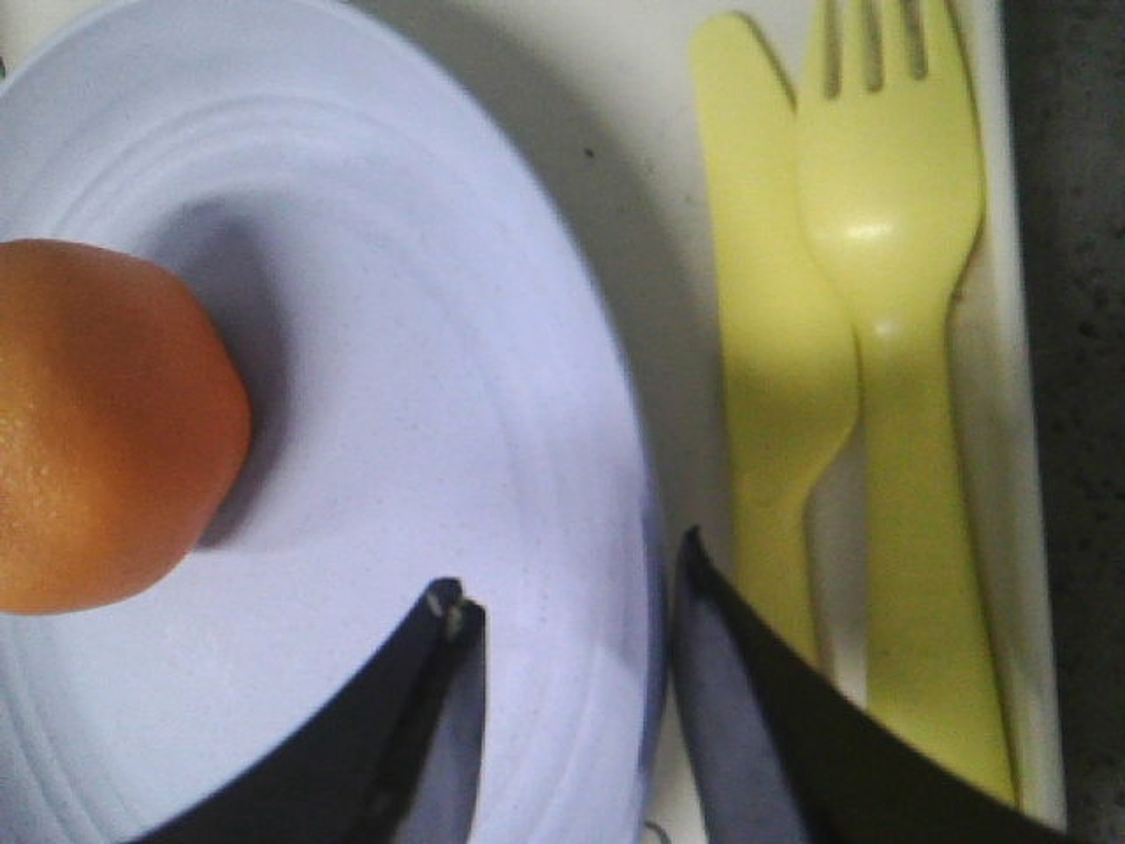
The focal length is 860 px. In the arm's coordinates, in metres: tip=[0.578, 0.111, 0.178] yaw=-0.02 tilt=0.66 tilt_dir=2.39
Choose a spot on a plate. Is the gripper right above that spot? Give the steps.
Plate: at (392, 280)
Where the gripper would land: (650, 610)
Gap right in the picture ≈ -0.057 m
Gap up in the picture ≈ 0.061 m
Picture right, in the arm's axes = (cos(yaw), sin(yaw)) = (cos(-0.02), sin(-0.02)) = (1.000, -0.020)
Picture up, in the arm's axes = (-sin(yaw), cos(yaw)) = (0.020, 1.000)
Move = gap right * picture right + gap up * picture up = -0.057 * (1.000, -0.020) + 0.061 * (0.020, 1.000) = (-0.056, 0.062) m
Goal = tip + move = (0.578, 0.111) + (-0.056, 0.062) = (0.522, 0.173) m
Distance to move = sqrt((-0.056)^2 + 0.062^2) = 0.084 m
Lined up (within 0.02 m)? 0.084 >= 0.02, so no
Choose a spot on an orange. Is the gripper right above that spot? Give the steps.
Orange: at (123, 394)
Where the gripper would land: (650, 610)
Gap right in the picture ≈ -0.084 m
Gap up in the picture ≈ 0.037 m
Picture right, in the arm's axes = (cos(yaw), sin(yaw)) = (cos(-0.02), sin(-0.02)) = (1.000, -0.020)
Picture up, in the arm's axes = (-sin(yaw), cos(yaw)) = (0.020, 1.000)
Move = gap right * picture right + gap up * picture up = -0.084 * (1.000, -0.020) + 0.037 * (0.020, 1.000) = (-0.083, 0.039) m
Goal = tip + move = (0.578, 0.111) + (-0.083, 0.039) = (0.495, 0.150) m
Distance to move = sqrt((-0.083)^2 + 0.039^2) = 0.092 m
Lined up (within 0.02 m)? 0.092 >= 0.02, so no
